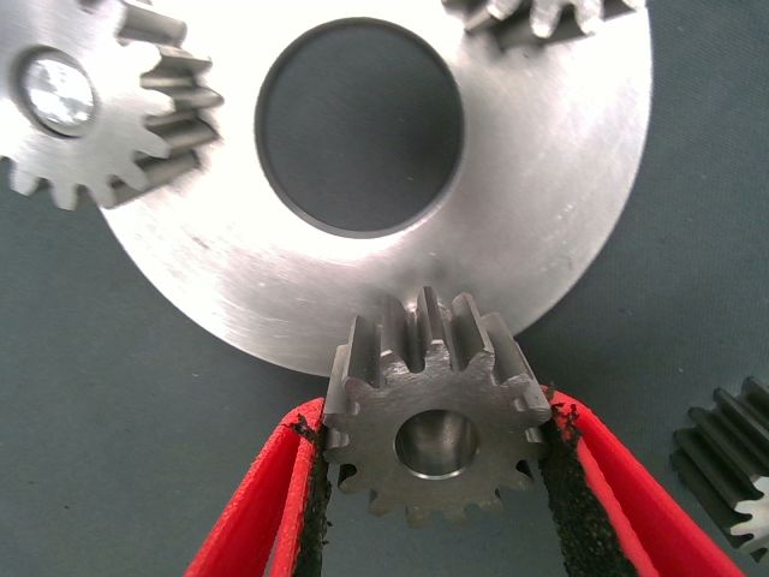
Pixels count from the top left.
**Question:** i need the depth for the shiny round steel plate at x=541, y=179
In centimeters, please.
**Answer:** 11 centimeters.

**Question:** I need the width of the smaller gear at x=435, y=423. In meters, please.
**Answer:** 0.04 meters.

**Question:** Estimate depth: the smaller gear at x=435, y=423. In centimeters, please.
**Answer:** 9 centimeters.

